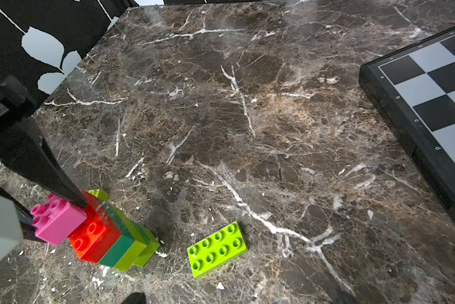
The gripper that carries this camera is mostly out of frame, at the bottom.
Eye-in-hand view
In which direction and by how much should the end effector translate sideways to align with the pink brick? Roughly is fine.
15 centimeters left or so.
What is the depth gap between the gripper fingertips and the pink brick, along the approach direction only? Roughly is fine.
Still 9 centimeters.
